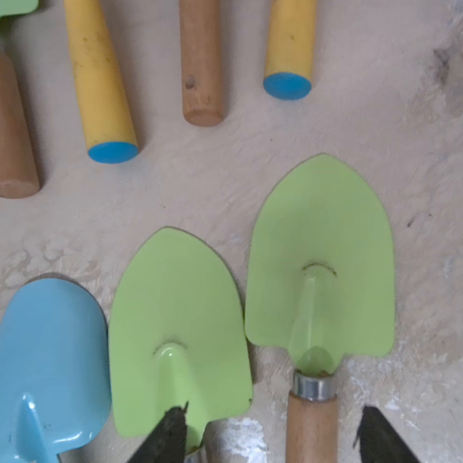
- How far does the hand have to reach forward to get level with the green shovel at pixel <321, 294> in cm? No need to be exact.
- About 6 cm
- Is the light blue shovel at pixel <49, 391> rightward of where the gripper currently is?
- No
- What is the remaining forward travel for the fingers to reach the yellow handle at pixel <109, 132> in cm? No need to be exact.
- About 11 cm
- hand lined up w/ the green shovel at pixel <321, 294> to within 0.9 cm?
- No
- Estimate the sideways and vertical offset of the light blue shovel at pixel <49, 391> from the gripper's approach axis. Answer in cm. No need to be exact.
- Left: 11 cm, then down: 4 cm
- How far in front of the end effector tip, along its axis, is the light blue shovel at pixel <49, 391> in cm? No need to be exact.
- About 5 cm
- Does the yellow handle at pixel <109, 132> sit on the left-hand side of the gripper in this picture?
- Yes
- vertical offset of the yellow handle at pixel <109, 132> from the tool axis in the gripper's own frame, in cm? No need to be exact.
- Up: 6 cm
